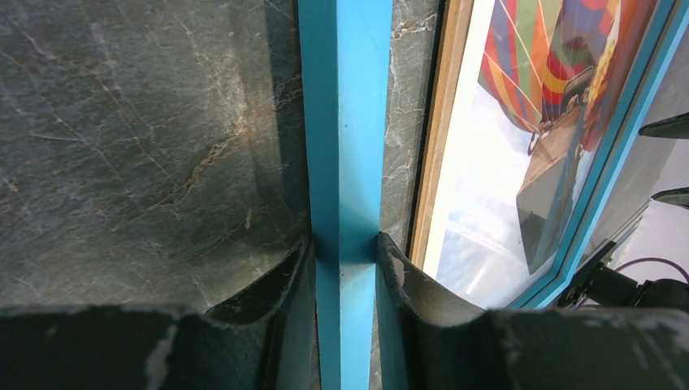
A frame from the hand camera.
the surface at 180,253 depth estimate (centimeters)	11.7
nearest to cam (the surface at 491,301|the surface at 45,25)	surface at 45,25
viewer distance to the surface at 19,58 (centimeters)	7.5
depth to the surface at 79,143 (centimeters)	8.7
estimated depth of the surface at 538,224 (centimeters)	32.1
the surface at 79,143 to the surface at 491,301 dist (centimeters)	33.1
